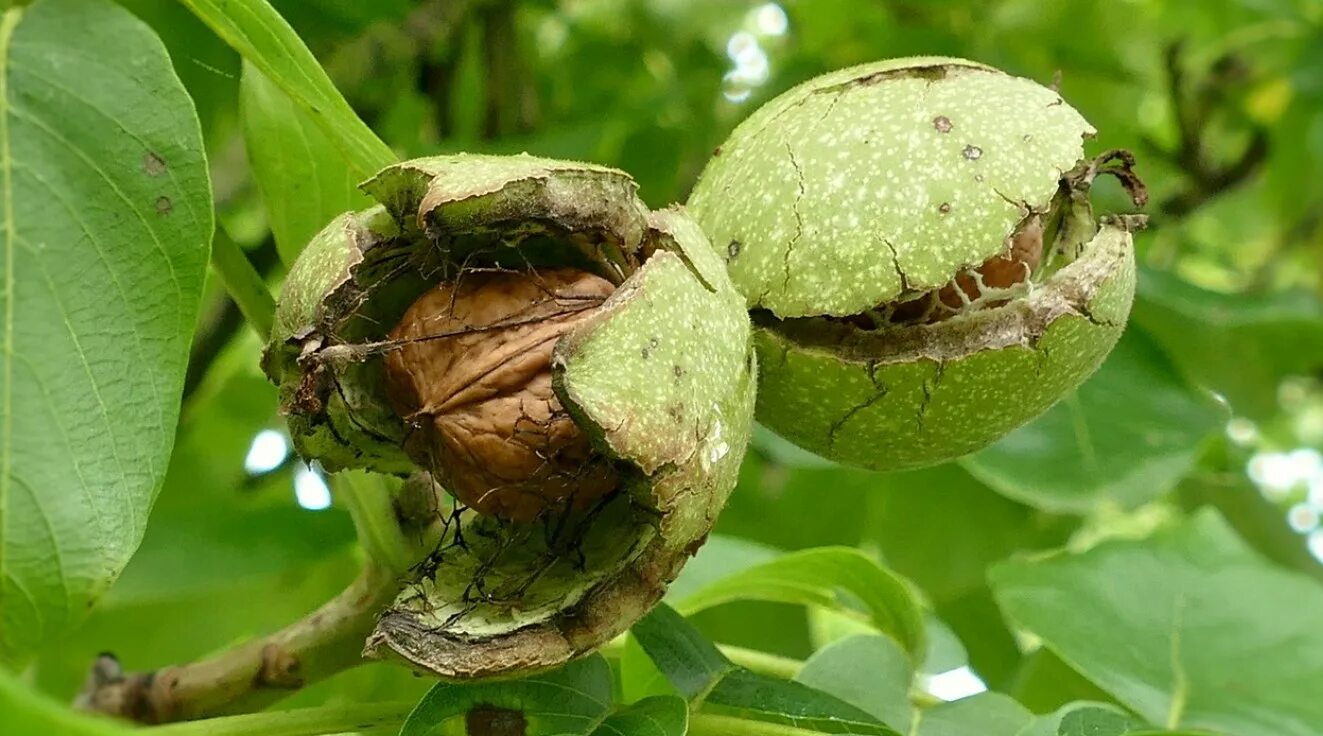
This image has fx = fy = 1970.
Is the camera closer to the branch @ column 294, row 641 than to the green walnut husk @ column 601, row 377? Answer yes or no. No.
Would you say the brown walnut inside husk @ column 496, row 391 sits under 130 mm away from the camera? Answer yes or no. No.
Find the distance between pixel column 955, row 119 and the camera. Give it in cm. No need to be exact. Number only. 25
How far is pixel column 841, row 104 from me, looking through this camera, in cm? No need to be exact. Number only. 26
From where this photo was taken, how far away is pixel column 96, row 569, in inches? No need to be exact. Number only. 9
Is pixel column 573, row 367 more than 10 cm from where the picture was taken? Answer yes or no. Yes.
